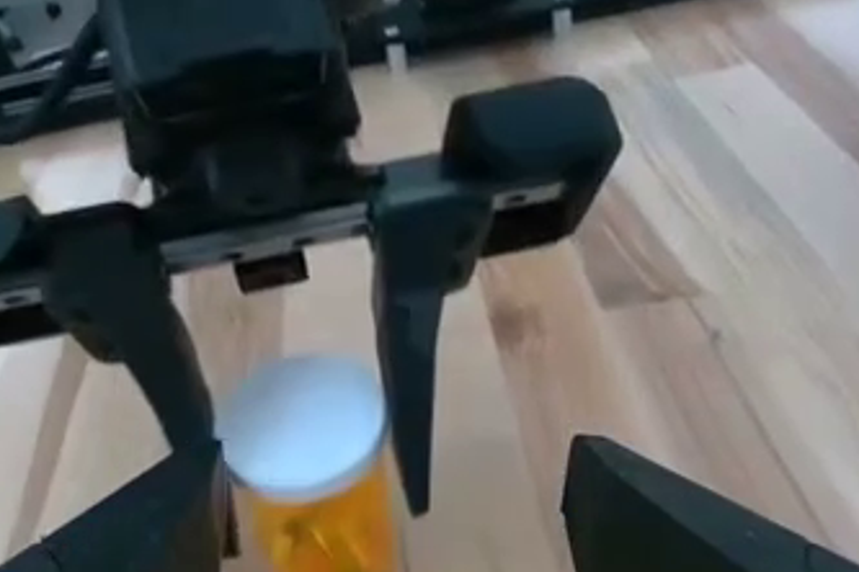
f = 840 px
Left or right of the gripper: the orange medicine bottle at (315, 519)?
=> Left
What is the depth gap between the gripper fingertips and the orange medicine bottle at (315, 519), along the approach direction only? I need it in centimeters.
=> Approximately 8.6 centimeters
